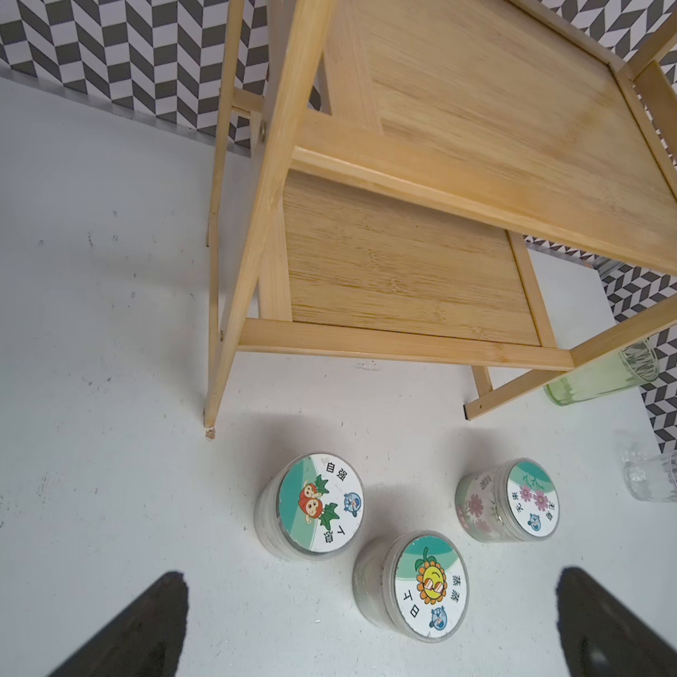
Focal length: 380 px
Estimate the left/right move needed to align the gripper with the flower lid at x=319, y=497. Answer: Close to 3.0 centimeters left.
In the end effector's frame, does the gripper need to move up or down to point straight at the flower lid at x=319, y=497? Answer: Shift down.
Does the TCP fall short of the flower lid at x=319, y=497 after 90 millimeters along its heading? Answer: yes
